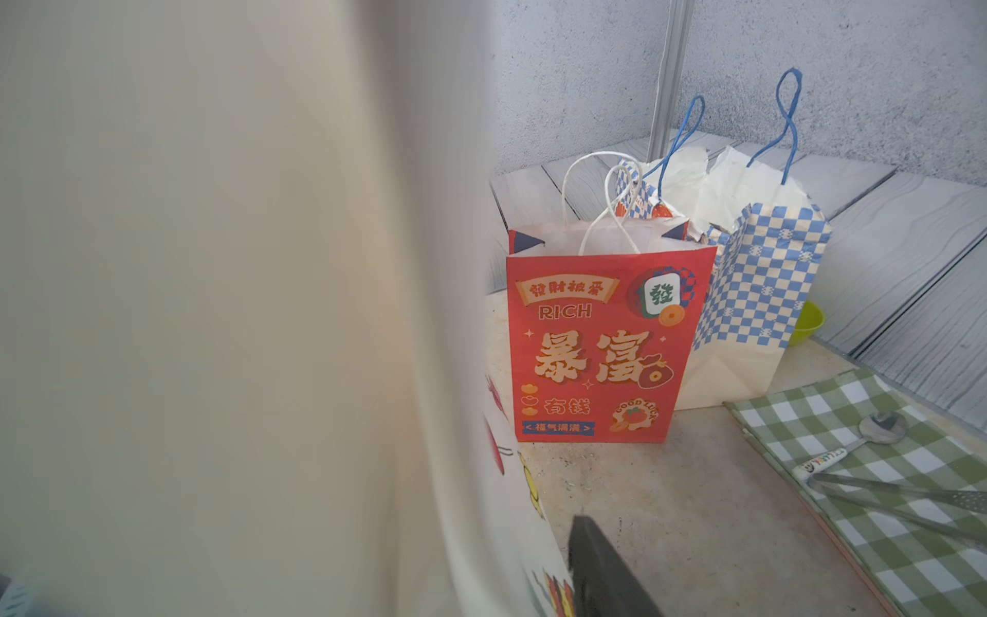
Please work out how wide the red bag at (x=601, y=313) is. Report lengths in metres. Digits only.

0.202

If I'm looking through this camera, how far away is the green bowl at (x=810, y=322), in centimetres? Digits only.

54.7

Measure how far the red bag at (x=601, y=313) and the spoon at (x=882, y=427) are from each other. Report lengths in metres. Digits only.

0.389

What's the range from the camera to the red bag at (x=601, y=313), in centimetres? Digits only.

37.5

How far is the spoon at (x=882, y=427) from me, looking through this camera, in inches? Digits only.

16.7

